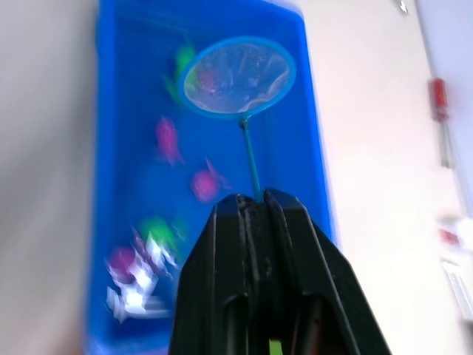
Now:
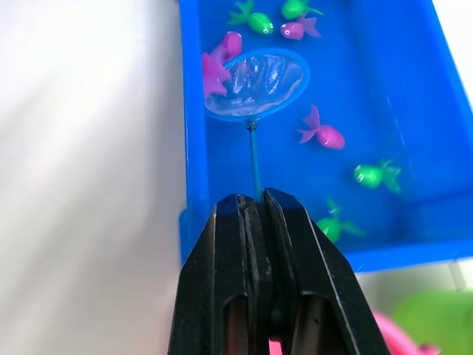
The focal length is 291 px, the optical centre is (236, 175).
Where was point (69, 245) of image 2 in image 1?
out of view
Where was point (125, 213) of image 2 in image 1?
[16, 232]
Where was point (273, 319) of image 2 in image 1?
on the gripper
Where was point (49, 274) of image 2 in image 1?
out of view
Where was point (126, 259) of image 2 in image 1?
[9, 279]
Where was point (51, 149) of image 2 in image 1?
out of view
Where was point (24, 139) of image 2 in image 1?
out of view
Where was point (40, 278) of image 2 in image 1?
out of view
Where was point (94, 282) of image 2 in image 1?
out of view
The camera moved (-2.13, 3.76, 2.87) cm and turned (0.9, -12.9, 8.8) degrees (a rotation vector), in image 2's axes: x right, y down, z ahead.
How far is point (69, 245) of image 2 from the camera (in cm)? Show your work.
Match in image 1: out of view, so can't triangulate
Estimated depth: about 19.2 cm
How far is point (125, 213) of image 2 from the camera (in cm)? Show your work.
Match in image 1: (16, 232)
Lens distortion: small
Without the rotation = (16, 232) rotated by (-0.9, 12.9, -8.8) degrees = (114, 254)
Parallax in y = 254 - 213 = 41 px
Pixels from centre = 254 - 175 = 79 px
Depth = (focal length * move down - pixels from centre * move ahead) / parallax = (291 * 3.76 - 79 * 2.87) / 41 = (1094.16 - 226.73) / 41 = 867.43 / 41 = 21.2 cm
